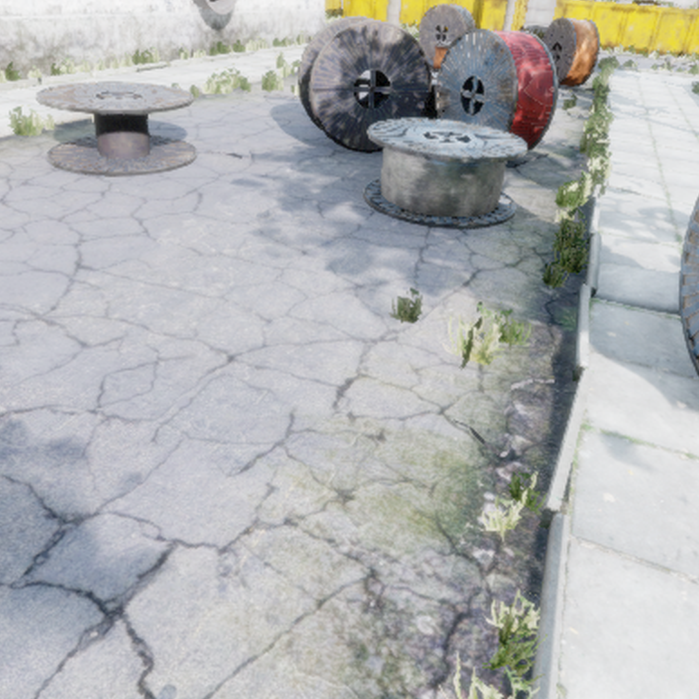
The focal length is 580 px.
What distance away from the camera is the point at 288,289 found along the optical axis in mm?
5386

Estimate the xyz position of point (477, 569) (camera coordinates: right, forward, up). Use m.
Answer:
(0.66, 3.09, -1.09)

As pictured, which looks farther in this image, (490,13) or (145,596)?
(490,13)

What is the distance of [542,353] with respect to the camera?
461 cm

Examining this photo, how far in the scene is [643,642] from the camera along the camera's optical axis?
2.82 metres

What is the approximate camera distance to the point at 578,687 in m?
2.65

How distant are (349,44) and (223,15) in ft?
41.5

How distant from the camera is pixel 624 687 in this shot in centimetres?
266

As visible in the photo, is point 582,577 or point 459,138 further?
point 459,138

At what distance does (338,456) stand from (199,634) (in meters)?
1.25

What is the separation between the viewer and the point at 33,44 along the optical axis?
12774mm

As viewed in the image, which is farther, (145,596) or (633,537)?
(633,537)

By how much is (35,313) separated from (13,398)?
1.11 m

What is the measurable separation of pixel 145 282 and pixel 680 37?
37.1 m

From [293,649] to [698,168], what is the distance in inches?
432

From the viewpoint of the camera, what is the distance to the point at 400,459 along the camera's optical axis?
3686 millimetres

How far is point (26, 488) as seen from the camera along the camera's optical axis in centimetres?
337

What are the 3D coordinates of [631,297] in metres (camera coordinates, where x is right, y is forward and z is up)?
(2.80, 5.61, 0.54)

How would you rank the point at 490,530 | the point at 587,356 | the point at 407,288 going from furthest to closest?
the point at 407,288, the point at 587,356, the point at 490,530

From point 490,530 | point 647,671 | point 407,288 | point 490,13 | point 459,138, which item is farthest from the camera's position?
point 490,13

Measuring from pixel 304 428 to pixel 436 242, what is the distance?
135 inches

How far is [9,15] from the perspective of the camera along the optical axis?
1206 cm

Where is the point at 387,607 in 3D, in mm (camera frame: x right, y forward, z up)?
(185, 2902, -1188)
